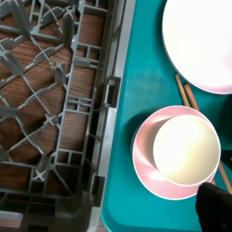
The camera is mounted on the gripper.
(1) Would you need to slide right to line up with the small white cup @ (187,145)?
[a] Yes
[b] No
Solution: [a]
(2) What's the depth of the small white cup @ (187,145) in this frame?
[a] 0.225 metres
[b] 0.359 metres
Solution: [a]
